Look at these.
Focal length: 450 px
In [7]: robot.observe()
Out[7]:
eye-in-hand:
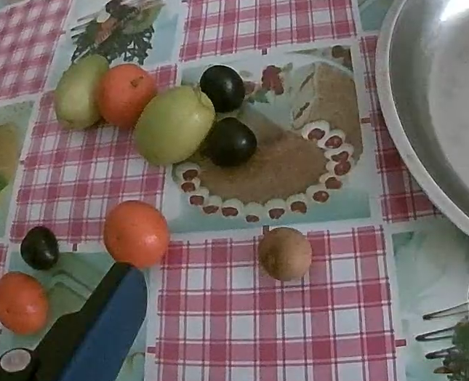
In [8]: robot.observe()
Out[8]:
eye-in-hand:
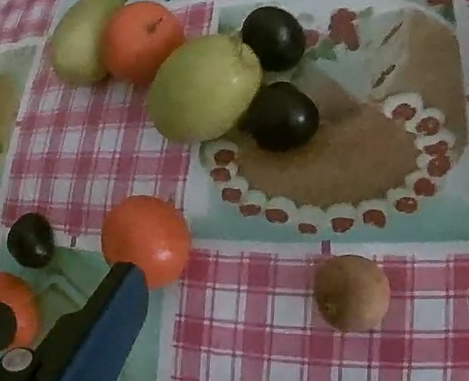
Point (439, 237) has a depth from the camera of 15.3 cm.
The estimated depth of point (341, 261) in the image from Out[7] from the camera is 22.2 cm.
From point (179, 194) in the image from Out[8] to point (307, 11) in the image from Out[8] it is 10.4 cm.
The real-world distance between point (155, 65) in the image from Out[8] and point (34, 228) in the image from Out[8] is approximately 10.0 cm.
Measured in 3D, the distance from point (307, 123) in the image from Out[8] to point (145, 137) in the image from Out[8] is 8.5 cm.
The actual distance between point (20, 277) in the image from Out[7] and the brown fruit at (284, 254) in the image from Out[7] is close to 16.1 cm.
